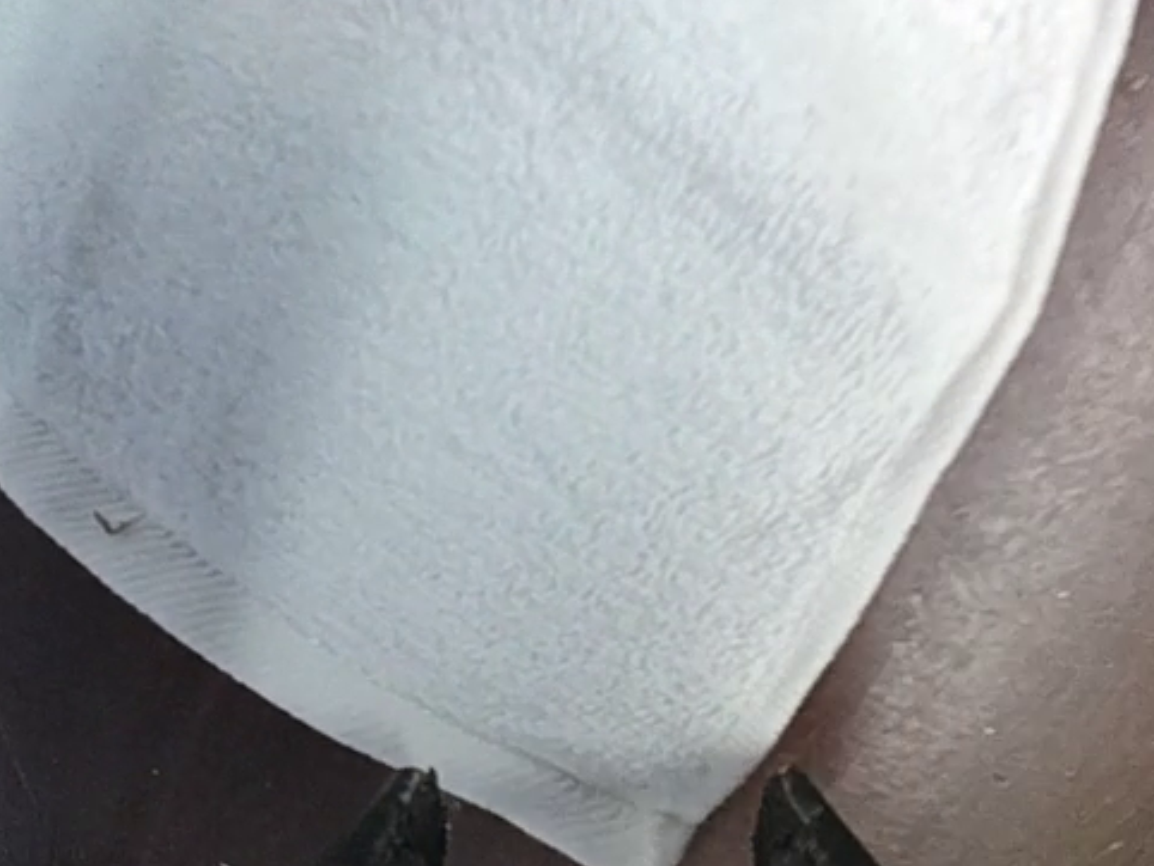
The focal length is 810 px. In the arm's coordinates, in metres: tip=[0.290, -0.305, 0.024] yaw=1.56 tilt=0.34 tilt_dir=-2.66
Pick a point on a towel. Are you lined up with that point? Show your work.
Towel: pixel (475, 238)
Spot straight below the gripper: (611, 758)
Error right in the picture ≈ -0.017 m
Error up in the picture ≈ 0.072 m
Picture right, in the arm's axes = (cos(yaw), sin(yaw)) = (cos(1.56), sin(1.56)) = (0.011, 1.000)
Picture up, in the arm's axes = (-sin(yaw), cos(yaw)) = (-1.000, 0.011)
Move = error right × picture right + error up × picture up = -0.017 × (0.011, 1.000) + 0.072 × (-1.000, 0.011) = (-0.072, -0.016) m
Target = tip + move = (0.290, -0.305) + (-0.072, -0.016) = (0.218, -0.321) m
Distance to move = √((-0.072)² + (-0.016)²) = 0.074 m
Lined up (within 0.02 m)? 0.074 ≥ 0.02, so no
